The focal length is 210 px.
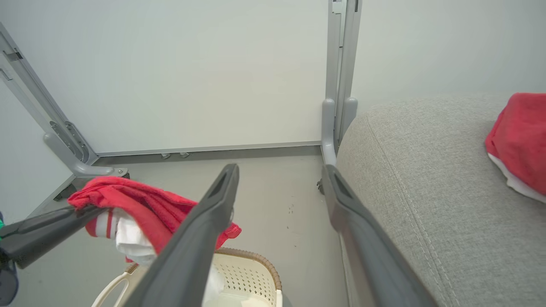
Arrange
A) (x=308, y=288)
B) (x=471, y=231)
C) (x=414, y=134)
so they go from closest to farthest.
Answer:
(x=471, y=231) < (x=414, y=134) < (x=308, y=288)

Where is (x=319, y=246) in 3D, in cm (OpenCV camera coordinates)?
(12.4, 21.3, 56.5)

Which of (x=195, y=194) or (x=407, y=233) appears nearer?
(x=407, y=233)

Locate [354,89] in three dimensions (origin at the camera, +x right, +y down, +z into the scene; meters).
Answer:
(0.252, -0.248, 0.650)

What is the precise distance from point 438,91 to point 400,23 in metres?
0.25

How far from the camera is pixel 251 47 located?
596 millimetres

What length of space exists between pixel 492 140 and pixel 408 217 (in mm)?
132

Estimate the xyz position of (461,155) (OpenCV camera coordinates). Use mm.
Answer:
(220, -15, 237)

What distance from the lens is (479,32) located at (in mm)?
520

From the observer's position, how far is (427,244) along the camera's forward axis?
0.19 meters

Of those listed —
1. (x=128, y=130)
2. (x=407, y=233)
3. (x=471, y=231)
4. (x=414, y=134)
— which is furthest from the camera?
(x=128, y=130)

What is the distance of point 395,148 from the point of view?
292mm

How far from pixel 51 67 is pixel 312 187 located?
0.99 metres

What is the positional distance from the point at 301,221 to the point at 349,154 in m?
0.31

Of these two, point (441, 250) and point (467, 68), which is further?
point (467, 68)

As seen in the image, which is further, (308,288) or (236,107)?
(236,107)

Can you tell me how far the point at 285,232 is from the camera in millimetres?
610

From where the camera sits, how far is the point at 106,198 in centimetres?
20.8

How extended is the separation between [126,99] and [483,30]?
3.645 feet

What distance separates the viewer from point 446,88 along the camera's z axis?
0.62m

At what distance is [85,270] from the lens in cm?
57.1

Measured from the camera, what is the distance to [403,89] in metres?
0.64

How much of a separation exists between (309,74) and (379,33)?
0.679ft
